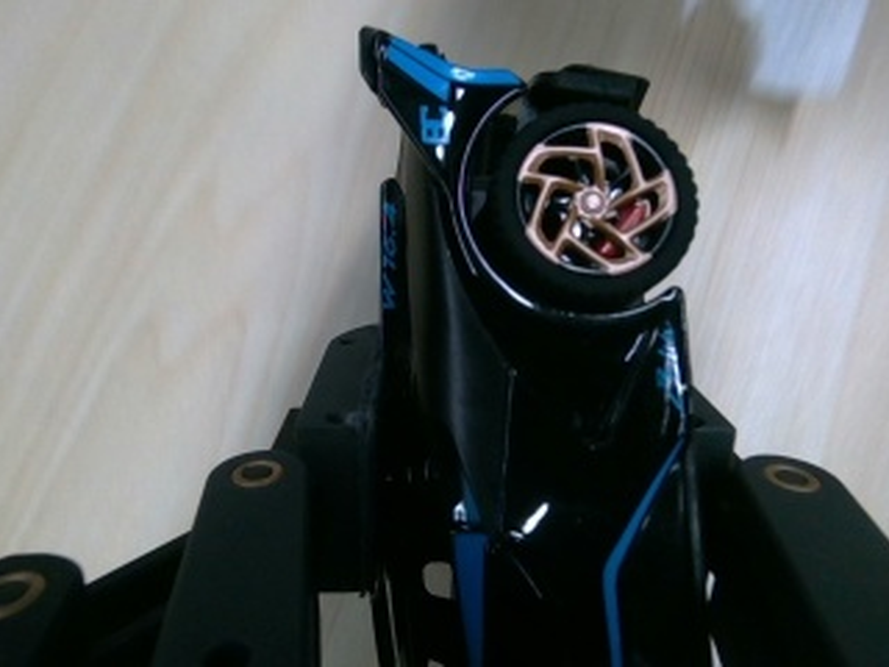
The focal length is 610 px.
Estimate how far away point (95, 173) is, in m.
0.160
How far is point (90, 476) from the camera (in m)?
0.142
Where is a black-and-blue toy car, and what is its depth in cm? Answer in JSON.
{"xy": [540, 279], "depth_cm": 6.3}
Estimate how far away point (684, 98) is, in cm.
14.0
